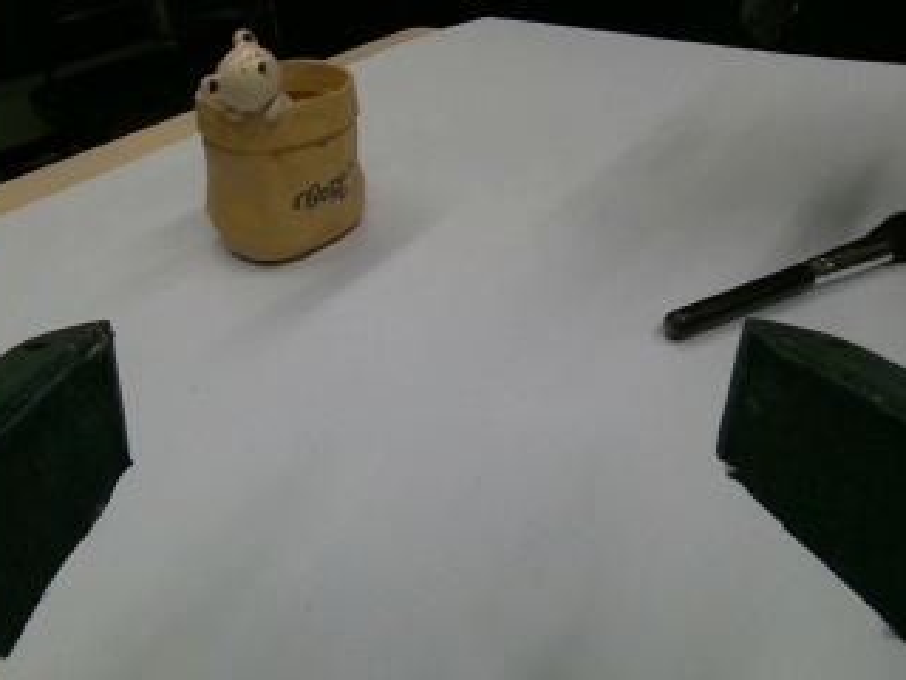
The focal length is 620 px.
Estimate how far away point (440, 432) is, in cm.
21.8
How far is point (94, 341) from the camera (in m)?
0.085
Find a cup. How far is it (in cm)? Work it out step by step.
Location: (281, 160)
Opposite edges: (272, 55), (289, 258)
Size in the image = sqrt((289 - 272)^2 + (258 - 55)^2) = 204 px
Physical size: about 9.3 cm
Depth = focal length * physical size / size in the image = 620 * 9.3 / 204 = 28.3 cm
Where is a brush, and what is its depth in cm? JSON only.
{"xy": [788, 279], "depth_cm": 25.9}
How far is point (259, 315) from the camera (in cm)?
27.7
